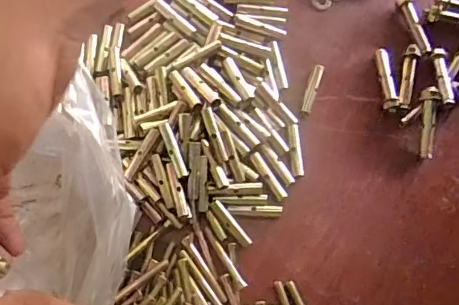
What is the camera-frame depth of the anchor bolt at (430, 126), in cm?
32.9
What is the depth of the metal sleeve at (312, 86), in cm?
34.1
